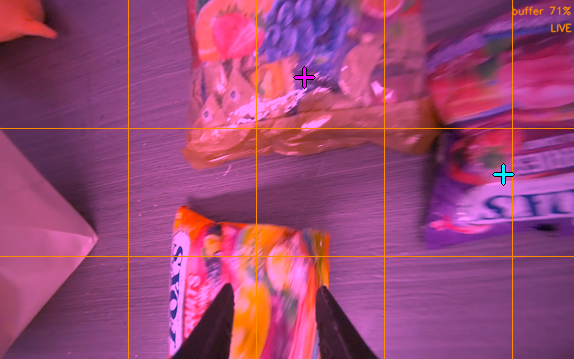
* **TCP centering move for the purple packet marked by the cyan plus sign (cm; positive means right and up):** [14.7, 3.3]
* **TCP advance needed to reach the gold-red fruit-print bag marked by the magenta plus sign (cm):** 9.2
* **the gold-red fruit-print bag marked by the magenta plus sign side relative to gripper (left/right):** right
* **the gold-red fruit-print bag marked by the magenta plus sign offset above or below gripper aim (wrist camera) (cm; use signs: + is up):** 8.5
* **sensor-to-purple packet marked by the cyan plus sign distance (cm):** 13.0
